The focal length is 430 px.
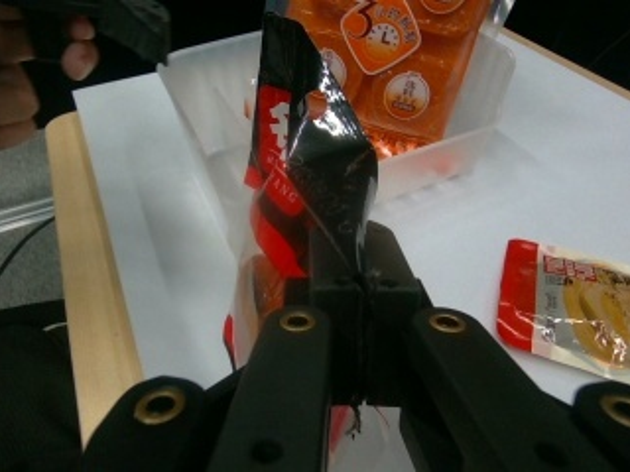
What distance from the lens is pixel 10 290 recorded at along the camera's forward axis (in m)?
1.083

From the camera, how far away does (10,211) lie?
4.132 feet

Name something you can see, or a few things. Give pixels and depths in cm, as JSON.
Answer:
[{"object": "packet", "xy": [312, 148], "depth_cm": 10.8}]

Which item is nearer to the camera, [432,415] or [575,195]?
[432,415]

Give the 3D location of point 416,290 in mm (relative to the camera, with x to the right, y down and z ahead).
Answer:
(19, 10, 82)

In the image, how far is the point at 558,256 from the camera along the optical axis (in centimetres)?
29.5

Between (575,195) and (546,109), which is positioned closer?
(575,195)

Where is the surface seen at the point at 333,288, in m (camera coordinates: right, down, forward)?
(0.004, 0.010, 0.083)

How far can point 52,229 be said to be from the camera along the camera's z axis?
1.223 metres

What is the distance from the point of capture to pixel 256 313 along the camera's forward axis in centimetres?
13.3

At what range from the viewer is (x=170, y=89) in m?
0.285

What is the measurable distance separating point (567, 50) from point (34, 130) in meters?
1.610

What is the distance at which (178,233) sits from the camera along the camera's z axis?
0.319 m

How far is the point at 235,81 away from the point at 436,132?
17.1 centimetres

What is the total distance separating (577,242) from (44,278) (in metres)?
1.210

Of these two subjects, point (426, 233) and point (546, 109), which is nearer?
point (426, 233)

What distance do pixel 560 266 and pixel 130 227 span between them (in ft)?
1.001

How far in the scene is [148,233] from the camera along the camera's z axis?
0.319 meters
